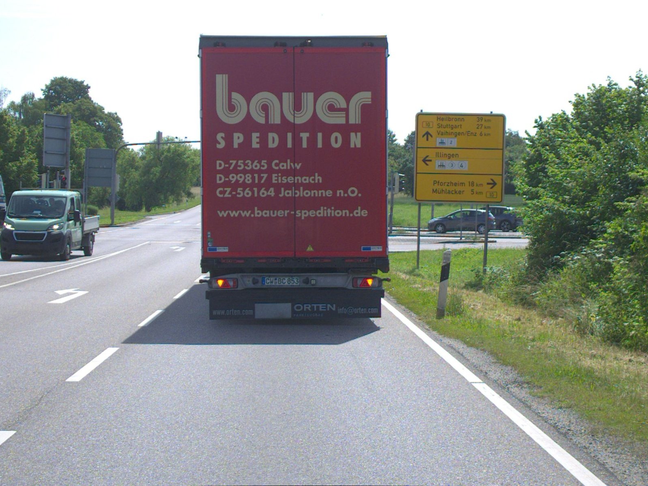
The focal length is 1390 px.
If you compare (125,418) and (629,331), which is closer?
(125,418)

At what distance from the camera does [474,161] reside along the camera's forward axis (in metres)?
39.0

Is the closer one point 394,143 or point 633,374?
point 633,374

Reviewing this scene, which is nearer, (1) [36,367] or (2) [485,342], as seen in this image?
(1) [36,367]

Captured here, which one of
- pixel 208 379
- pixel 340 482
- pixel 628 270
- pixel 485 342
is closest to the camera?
pixel 340 482

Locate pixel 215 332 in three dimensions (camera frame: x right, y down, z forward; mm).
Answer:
(-1404, 1150, 17925)

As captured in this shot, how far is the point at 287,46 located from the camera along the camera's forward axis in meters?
18.4

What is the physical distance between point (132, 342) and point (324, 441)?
288 inches

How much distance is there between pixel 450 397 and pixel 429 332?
648 centimetres

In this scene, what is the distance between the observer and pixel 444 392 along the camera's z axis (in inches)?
472

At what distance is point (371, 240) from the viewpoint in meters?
18.6

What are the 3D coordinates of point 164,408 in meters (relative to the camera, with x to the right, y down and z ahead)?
(-1.25, 1.28, 10.85)

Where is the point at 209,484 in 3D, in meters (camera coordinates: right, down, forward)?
(-0.65, 1.36, 7.84)

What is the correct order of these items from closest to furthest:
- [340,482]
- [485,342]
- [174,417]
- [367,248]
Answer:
[340,482] < [174,417] < [485,342] < [367,248]

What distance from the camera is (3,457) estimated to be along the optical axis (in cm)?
857

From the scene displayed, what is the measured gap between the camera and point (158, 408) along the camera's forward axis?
10830mm

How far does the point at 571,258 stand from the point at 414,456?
20.3 m

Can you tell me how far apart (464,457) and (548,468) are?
0.66 metres

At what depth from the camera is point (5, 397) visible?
11.4 m

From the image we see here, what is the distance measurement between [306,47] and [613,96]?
1767 cm

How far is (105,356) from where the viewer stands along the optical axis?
581 inches

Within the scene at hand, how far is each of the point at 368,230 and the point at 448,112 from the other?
21063 mm

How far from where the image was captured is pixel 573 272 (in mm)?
26062
